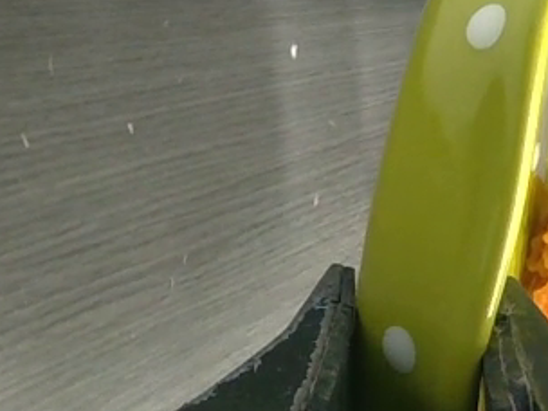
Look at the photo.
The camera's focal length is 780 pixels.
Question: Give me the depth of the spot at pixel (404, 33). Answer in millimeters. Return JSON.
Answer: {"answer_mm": 363}

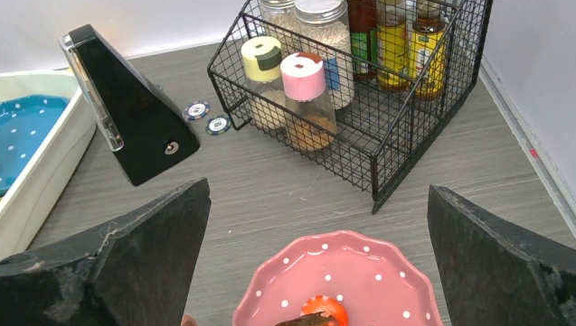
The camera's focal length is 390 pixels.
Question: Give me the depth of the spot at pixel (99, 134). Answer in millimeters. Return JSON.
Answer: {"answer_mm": 638}

